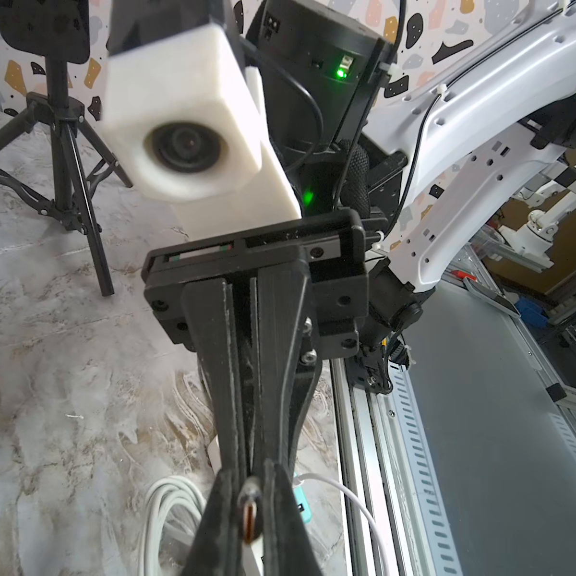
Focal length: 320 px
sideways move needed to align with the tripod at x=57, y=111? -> It comes to 22.7 centimeters to the left.
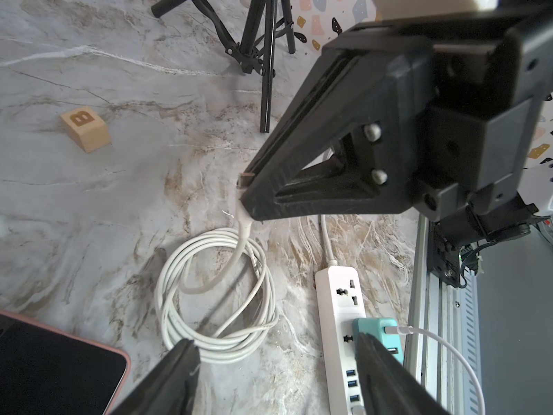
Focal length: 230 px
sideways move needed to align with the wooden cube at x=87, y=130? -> It comes to 20.1 centimeters to the left.
